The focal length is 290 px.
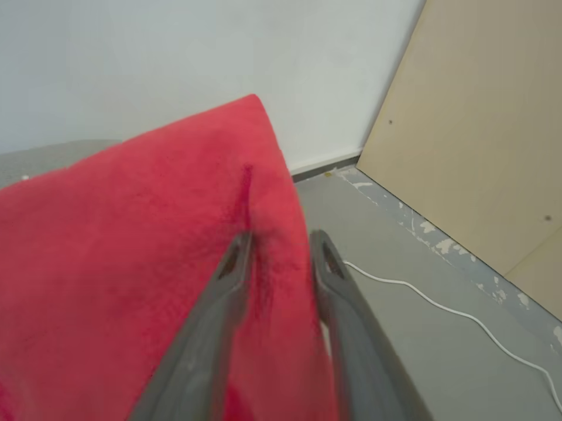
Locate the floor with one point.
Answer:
(444, 363)

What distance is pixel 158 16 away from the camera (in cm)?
47.3

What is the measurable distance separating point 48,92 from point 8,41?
75 millimetres

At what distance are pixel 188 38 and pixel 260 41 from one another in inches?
5.47

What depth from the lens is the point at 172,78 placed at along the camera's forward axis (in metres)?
0.536

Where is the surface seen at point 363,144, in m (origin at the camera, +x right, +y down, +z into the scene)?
(0.281, -0.223, 0.986)

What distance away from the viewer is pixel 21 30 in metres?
0.392

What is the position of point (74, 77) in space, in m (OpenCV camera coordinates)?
(-0.315, -0.203, 0.456)

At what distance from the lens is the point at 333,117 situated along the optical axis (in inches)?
32.90

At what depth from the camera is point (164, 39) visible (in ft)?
1.626

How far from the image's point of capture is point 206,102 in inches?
23.47

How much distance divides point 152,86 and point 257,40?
0.215 metres

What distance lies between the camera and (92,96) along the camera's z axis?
484 millimetres

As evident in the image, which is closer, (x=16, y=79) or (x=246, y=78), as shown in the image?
(x=16, y=79)

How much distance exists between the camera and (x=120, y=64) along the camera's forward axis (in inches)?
18.95

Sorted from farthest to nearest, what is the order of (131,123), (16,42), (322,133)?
(322,133)
(131,123)
(16,42)

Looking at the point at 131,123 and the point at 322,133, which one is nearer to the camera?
the point at 131,123

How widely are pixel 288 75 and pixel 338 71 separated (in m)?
0.156
